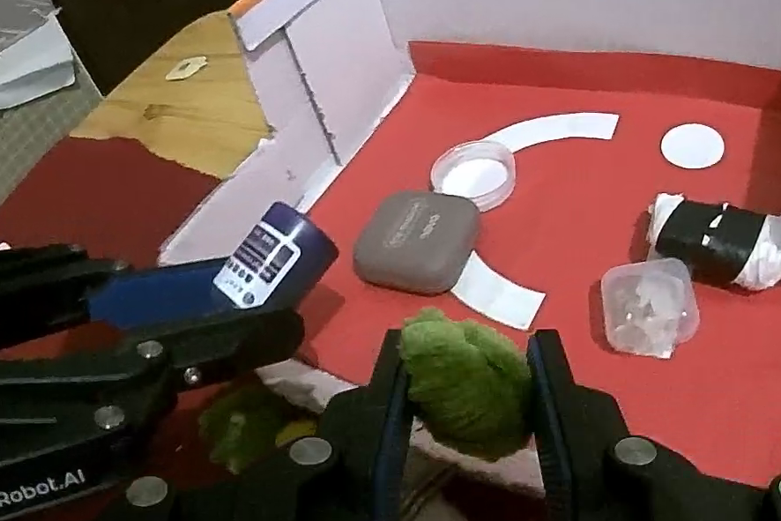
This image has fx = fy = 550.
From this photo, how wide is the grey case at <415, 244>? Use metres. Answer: approximately 0.048 m
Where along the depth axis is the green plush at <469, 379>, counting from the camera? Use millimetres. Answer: approximately 99 mm
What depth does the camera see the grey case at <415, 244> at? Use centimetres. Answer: approximately 22.3 cm
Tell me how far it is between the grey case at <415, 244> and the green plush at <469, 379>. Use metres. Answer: approximately 0.127 m
